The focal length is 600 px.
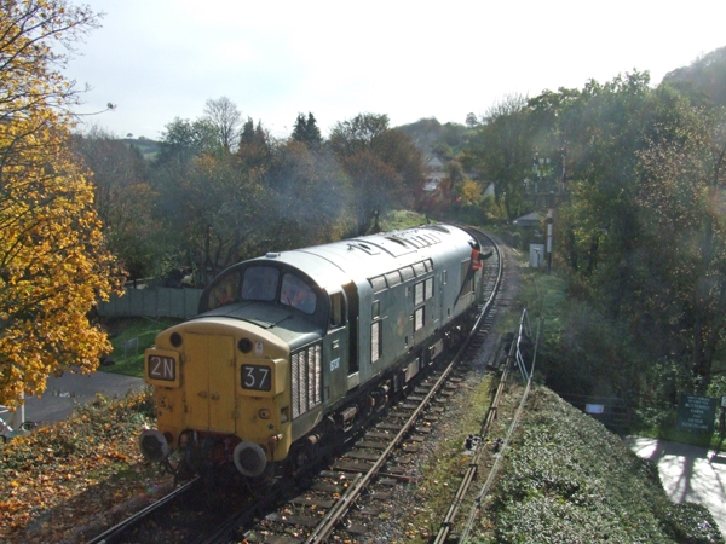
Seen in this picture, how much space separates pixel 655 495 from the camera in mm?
14438

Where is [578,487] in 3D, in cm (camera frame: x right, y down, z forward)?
(392, 392, 1095)

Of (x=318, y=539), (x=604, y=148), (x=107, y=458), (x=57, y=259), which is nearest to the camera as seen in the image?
(x=318, y=539)

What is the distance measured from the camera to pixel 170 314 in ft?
109

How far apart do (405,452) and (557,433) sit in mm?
4078

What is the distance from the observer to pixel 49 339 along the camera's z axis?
11.9 m

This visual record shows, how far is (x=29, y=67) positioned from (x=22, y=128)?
3.75ft

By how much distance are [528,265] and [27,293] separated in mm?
32033

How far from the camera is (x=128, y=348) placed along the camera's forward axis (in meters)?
29.4

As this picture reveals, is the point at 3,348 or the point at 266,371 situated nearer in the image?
the point at 266,371

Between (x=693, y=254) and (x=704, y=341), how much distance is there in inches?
155

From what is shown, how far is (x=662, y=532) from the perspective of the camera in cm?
1264

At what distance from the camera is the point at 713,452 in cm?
1891

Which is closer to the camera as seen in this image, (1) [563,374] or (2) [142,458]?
(2) [142,458]

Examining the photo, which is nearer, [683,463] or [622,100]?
[683,463]

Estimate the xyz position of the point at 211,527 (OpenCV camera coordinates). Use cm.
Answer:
(-208, 350, 826)

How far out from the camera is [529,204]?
59.7 m

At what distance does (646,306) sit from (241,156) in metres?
28.0

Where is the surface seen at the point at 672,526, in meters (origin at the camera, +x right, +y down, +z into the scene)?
(6.74, 5.55, 13.16)

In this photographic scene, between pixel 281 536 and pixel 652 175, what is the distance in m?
22.8

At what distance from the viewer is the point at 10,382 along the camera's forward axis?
10.9 m

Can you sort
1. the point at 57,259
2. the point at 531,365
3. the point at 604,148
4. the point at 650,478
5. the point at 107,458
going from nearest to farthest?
1. the point at 107,458
2. the point at 57,259
3. the point at 650,478
4. the point at 531,365
5. the point at 604,148

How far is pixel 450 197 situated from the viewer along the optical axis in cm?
6919
